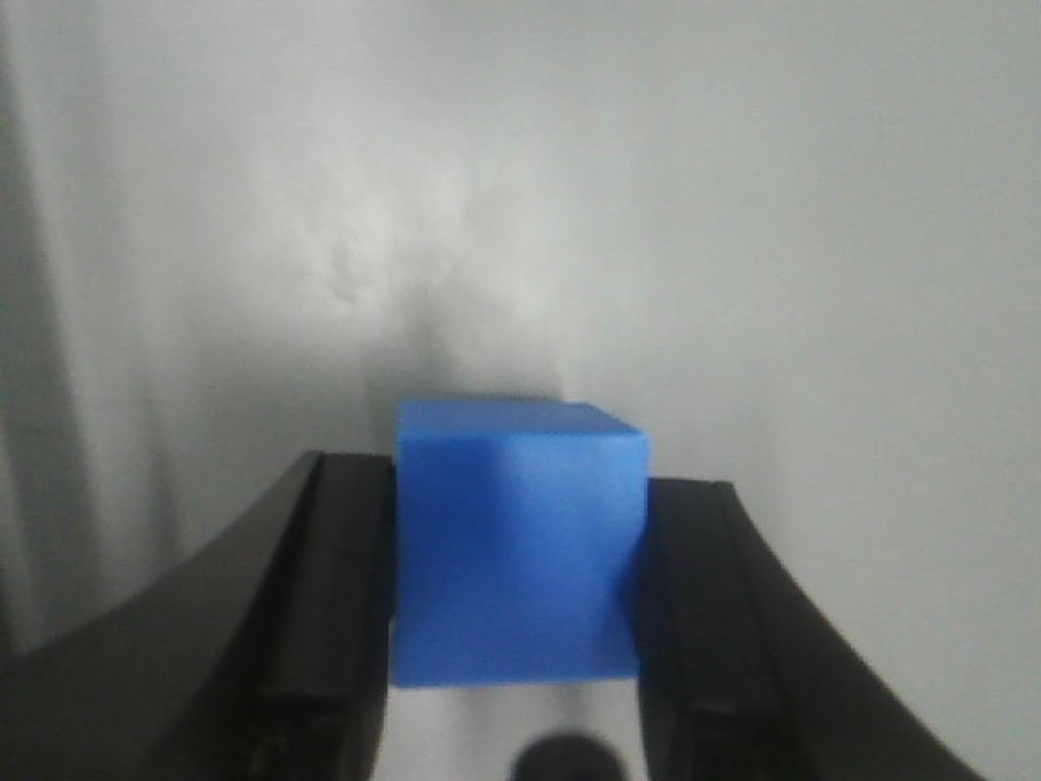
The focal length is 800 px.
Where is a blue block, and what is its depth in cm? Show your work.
Pixel: (522, 495)
Endpoints: (399, 542), (636, 548)
Span in pixels = sqrt((636 - 399)^2 + (548 - 542)^2) = 237 px
True span: about 3.2 cm
Distance from the camera = focal length * true span / span in pixels = 800 * 3.2 / 237 = 10.8 cm
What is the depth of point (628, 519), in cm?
10.8
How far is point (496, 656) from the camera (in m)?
0.108
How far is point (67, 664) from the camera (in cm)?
6.6
